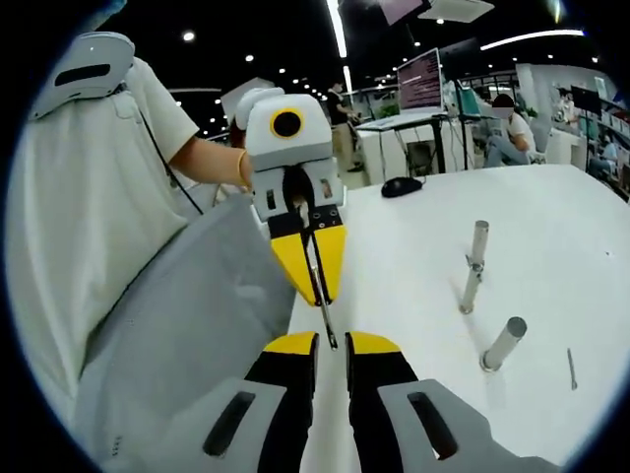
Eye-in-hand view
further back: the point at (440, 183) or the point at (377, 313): The point at (440, 183).
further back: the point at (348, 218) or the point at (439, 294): The point at (348, 218).
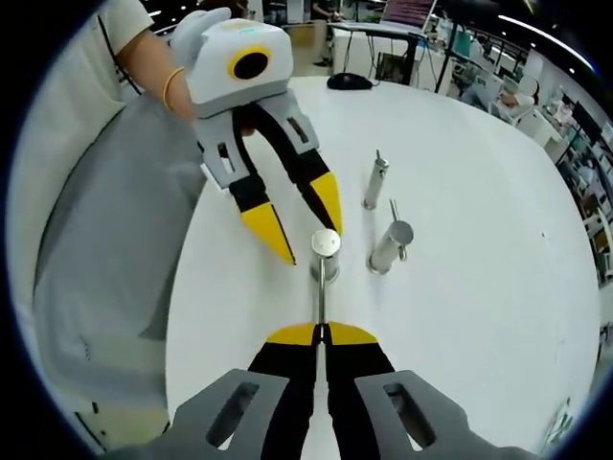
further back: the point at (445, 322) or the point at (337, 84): The point at (337, 84).
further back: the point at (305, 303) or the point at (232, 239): The point at (232, 239).
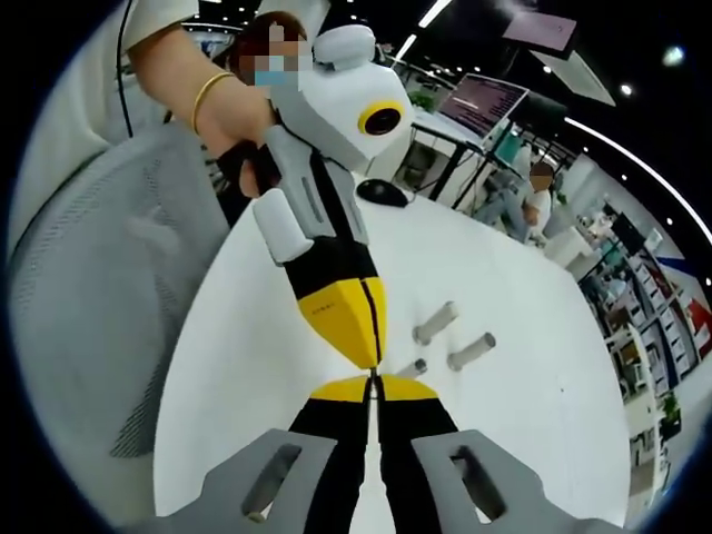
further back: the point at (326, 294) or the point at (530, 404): The point at (530, 404).
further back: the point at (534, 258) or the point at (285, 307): The point at (534, 258).
